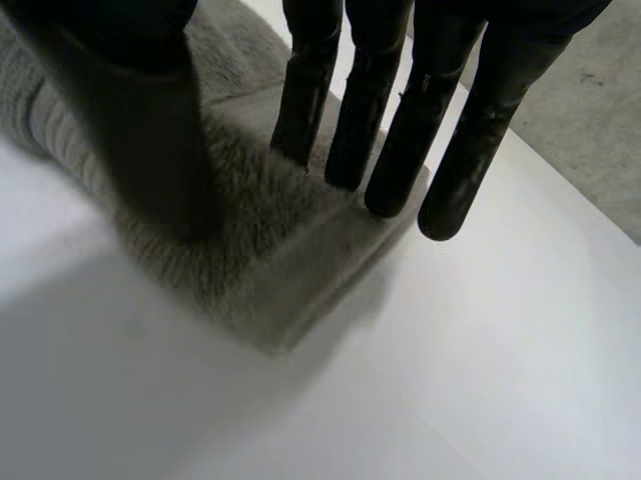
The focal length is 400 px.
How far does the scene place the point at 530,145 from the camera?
1.883 ft

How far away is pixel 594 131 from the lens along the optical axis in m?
0.53

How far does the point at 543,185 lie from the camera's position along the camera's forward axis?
0.49m

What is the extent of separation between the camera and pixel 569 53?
51.1 cm

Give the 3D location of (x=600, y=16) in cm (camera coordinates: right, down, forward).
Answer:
(35.0, -27.2, 48.3)

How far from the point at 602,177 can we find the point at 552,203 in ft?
0.52

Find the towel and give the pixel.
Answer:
[271,251]

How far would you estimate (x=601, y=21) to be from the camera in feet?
1.59

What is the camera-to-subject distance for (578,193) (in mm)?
548

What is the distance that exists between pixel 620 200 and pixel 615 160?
5.8 cm

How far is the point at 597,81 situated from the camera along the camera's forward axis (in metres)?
0.51

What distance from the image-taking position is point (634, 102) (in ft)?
1.64

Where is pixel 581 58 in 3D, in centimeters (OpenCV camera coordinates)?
(34.3, -23.2, 50.7)

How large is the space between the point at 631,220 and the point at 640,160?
8.5cm

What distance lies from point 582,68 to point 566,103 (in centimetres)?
4.5
